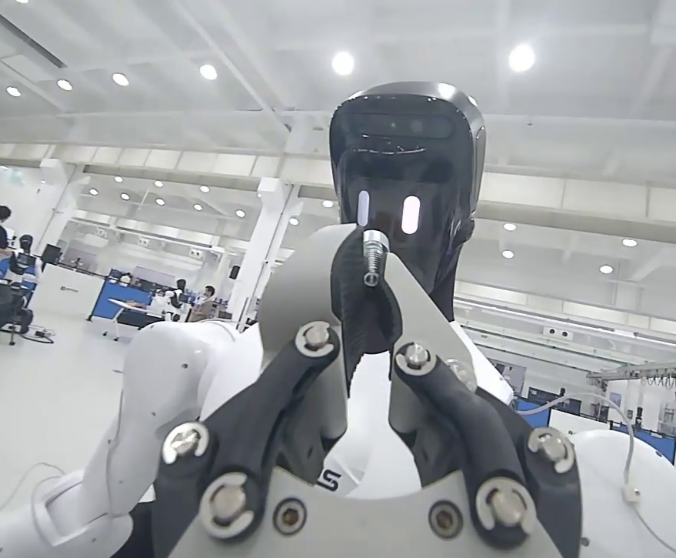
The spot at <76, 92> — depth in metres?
About 5.59 meters.
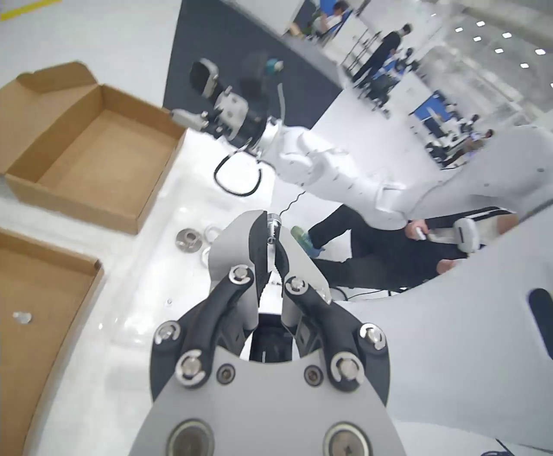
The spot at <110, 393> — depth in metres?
About 0.29 meters.
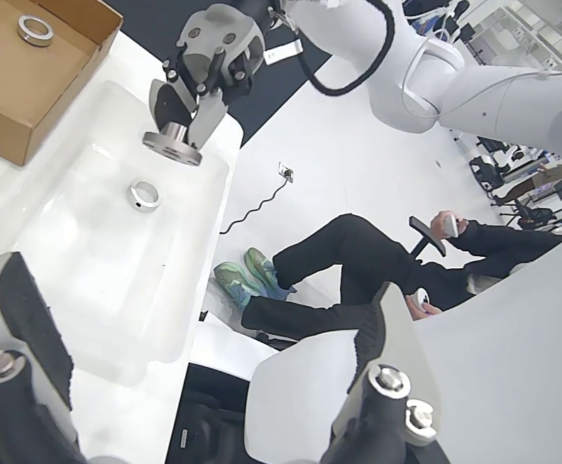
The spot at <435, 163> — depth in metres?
About 5.31 meters.
